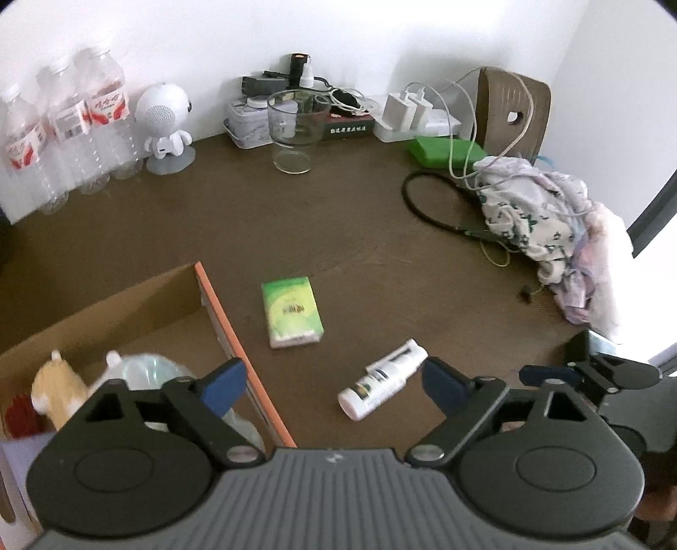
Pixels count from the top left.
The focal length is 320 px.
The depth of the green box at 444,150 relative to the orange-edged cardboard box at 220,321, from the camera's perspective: farther.
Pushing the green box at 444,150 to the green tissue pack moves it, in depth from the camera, closer
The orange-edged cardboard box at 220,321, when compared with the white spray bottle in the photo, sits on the left.
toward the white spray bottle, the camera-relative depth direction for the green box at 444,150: closer
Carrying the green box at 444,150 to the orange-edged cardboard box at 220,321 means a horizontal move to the left in the frame.
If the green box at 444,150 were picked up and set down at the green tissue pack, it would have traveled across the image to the left.
